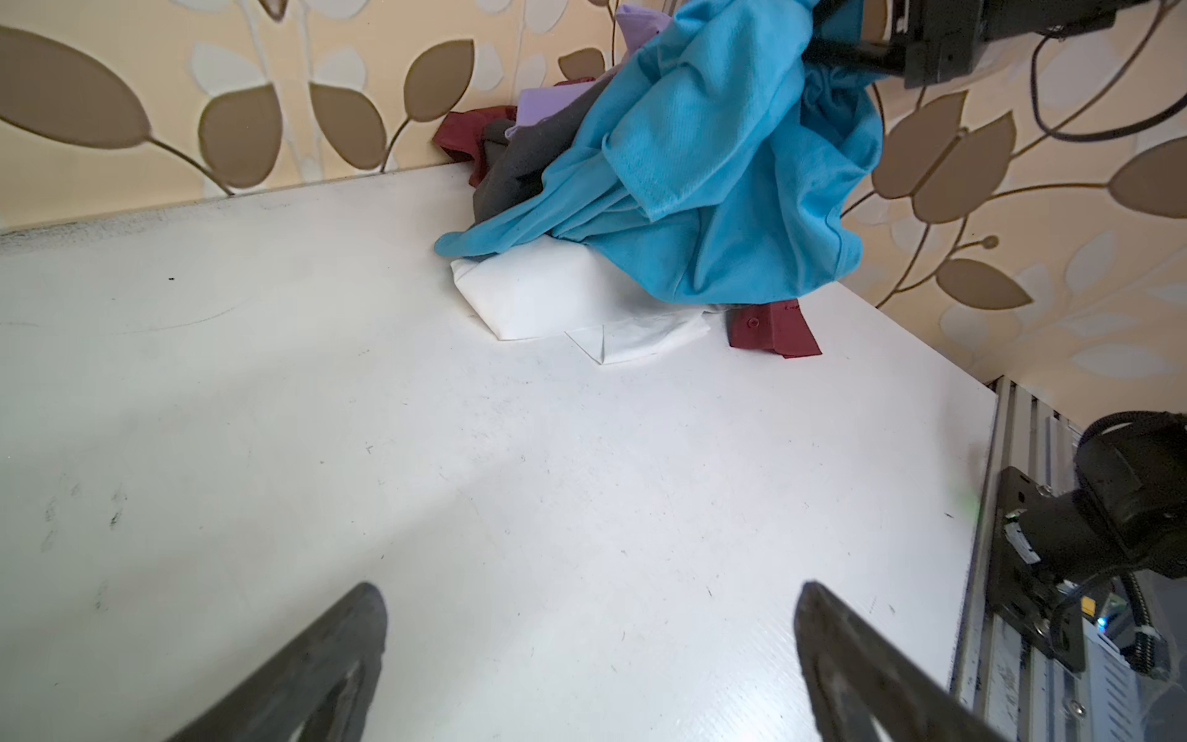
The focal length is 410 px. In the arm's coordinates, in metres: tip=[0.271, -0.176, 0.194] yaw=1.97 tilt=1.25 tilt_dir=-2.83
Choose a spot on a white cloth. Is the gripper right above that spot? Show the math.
White cloth: at (546, 289)
Going straight down, the gripper lands at: (505, 722)
Error right in the picture ≈ -0.006 m, ignoring height (the point only appears right of the landing spot because of the viewpoint)
Error up in the picture ≈ 0.287 m
Picture right, in the arm's axes = (cos(yaw), sin(yaw)) = (cos(1.97), sin(1.97)) = (-0.389, 0.921)
Picture up, in the arm's axes = (-sin(yaw), cos(yaw)) = (-0.921, -0.389)
Move = error right × picture right + error up × picture up = -0.006 × (-0.389, 0.921) + 0.287 × (-0.921, -0.389) = (-0.262, -0.117) m
Target = tip + move = (0.271, -0.176) + (-0.262, -0.117) = (0.009, -0.293) m
Distance to move = √((-0.262)² + (-0.117)²) = 0.287 m
Lined up (within 0.02 m)? 0.287 ≥ 0.02, so no
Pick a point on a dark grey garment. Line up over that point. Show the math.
Dark grey garment: at (513, 181)
Going straight down, the gripper lands at: (505, 722)
Error right in the picture ≈ -0.051 m
Error up in the picture ≈ 0.353 m
Picture right, in the arm's axes = (cos(yaw), sin(yaw)) = (cos(1.97), sin(1.97)) = (-0.389, 0.921)
Picture up, in the arm's axes = (-sin(yaw), cos(yaw)) = (-0.921, -0.389)
Move = error right × picture right + error up × picture up = -0.051 × (-0.389, 0.921) + 0.353 × (-0.921, -0.389) = (-0.305, -0.184) m
Target = tip + move = (0.271, -0.176) + (-0.305, -0.184) = (-0.034, -0.360) m
Distance to move = √((-0.305)² + (-0.184)²) = 0.356 m
Already lined up (within 0.02 m)? 0.356 ≥ 0.02, so no
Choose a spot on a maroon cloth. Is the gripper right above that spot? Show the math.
Maroon cloth: at (764, 326)
Going straight down, the gripper lands at: (505, 722)
Error right in the picture ≈ 0.249 m
Error up in the picture ≈ 0.337 m
Picture right, in the arm's axes = (cos(yaw), sin(yaw)) = (cos(1.97), sin(1.97)) = (-0.389, 0.921)
Picture up, in the arm's axes = (-sin(yaw), cos(yaw)) = (-0.921, -0.389)
Move = error right × picture right + error up × picture up = 0.249 × (-0.389, 0.921) + 0.337 × (-0.921, -0.389) = (-0.407, 0.098) m
Target = tip + move = (0.271, -0.176) + (-0.407, 0.098) = (-0.136, -0.078) m
Distance to move = √((-0.407)² + 0.098²) = 0.419 m
Lined up (within 0.02 m)? 0.419 ≥ 0.02, so no
